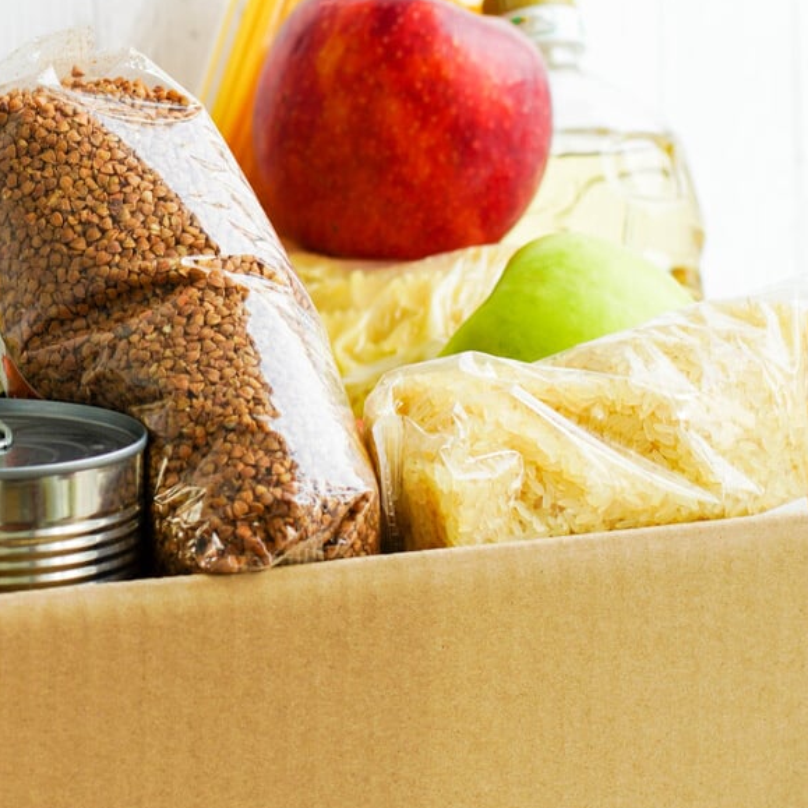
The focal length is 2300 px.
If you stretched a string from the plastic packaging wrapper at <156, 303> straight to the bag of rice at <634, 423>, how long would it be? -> Straight line: 14.5 cm.
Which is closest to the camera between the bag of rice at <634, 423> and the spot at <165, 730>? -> The spot at <165, 730> is nearer.
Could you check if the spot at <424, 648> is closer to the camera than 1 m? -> yes
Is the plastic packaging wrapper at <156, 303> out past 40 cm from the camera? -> yes
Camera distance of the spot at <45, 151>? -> Close to 64.6 cm.
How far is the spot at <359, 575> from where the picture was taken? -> Close to 59.3 cm.
